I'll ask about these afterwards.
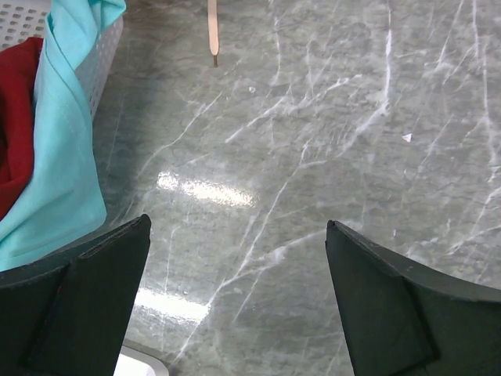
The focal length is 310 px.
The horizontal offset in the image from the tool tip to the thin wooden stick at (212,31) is 0.040 metres to the left.
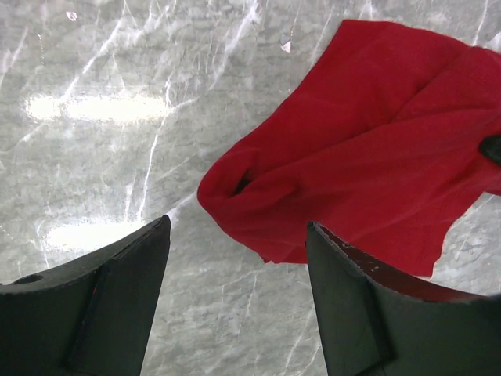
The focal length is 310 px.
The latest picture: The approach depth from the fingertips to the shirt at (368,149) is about 0.095 metres.
